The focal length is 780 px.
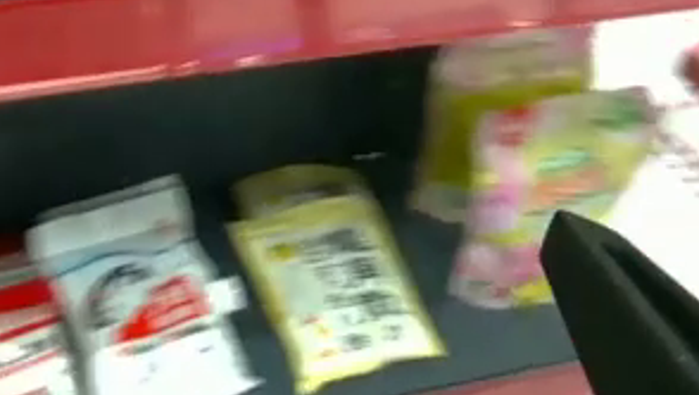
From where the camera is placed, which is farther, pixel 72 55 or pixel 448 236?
pixel 448 236

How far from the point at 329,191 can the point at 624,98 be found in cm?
27.1

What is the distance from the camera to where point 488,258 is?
727 mm

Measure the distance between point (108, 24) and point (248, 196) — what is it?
0.490m

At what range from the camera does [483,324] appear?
2.450ft

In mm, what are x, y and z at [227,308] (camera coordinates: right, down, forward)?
(-108, 98, 679)

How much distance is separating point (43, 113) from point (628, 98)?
502mm

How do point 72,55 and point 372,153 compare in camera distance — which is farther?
point 372,153

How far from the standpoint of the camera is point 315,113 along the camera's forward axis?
805mm

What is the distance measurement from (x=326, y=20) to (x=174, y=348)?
37.1 cm

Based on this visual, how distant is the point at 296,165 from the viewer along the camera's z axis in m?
0.838

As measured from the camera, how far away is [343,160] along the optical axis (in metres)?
0.862

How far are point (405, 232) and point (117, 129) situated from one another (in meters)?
0.303

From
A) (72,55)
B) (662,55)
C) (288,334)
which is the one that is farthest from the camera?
(662,55)

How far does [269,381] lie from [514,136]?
28.3 cm

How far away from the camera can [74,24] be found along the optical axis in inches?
12.07

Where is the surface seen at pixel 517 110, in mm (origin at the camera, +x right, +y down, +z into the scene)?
(130, -67, 676)

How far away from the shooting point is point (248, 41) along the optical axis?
1.103ft

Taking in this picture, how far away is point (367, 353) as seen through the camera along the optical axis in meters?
0.676

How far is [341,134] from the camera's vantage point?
838mm

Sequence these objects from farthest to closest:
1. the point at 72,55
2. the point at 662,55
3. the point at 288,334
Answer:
the point at 662,55
the point at 288,334
the point at 72,55

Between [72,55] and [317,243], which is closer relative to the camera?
[72,55]

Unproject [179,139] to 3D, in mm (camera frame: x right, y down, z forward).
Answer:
(-167, -57, 760)
